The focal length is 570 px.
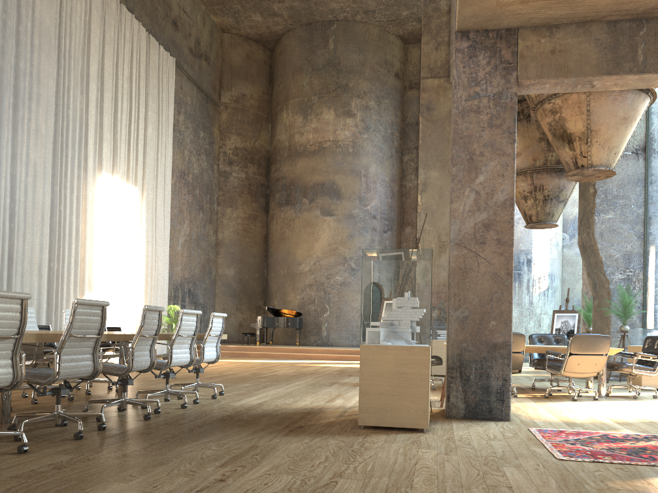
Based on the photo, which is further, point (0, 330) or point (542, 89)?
point (542, 89)

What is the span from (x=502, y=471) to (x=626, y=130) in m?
8.20

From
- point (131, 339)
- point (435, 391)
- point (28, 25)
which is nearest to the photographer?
point (131, 339)

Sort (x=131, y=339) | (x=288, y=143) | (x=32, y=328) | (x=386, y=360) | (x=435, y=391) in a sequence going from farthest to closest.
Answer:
1. (x=288, y=143)
2. (x=435, y=391)
3. (x=32, y=328)
4. (x=131, y=339)
5. (x=386, y=360)

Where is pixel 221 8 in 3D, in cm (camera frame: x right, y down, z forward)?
(-357, -787, 2043)

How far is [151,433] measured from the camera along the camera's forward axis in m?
4.32

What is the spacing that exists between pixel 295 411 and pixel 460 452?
225 cm

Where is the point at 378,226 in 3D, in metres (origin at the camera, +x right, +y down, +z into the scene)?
(1.71, -0.66, 20.32)

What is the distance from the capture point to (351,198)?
65.9 ft

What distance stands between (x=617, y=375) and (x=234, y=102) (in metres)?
16.2

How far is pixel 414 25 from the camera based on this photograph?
2114 centimetres

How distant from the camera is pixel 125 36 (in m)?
14.9

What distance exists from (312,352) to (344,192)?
592 centimetres

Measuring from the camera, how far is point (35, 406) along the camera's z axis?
5.63m

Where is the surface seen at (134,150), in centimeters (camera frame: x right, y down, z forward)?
(-494, -241, 1511)

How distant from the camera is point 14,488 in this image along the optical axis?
8.97ft

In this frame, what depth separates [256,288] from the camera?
21.4m

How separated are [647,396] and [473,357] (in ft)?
14.0

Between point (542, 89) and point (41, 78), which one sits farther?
point (41, 78)

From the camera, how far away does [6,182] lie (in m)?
10.7

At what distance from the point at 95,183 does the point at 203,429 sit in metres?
10.2

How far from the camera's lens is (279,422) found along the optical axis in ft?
16.4

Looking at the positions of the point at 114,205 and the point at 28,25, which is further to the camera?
the point at 114,205
